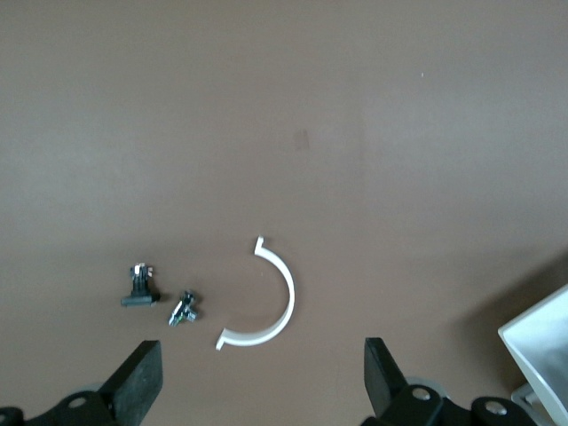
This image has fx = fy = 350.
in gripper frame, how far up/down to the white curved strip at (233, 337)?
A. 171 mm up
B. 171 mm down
B
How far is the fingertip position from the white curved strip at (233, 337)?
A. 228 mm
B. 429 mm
B
